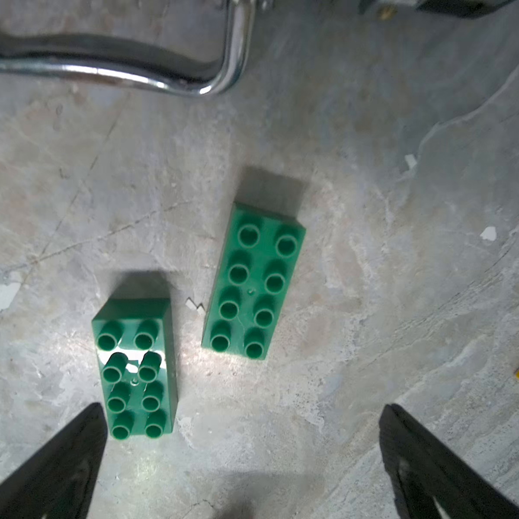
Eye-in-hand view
What's the depth of the green brick at (264, 236) in this frame? Roughly is fine.
=> 12 centimeters.
How far should you strafe to line up with the green brick at (264, 236)? Roughly is fine.
=> Right by 1 centimeter.
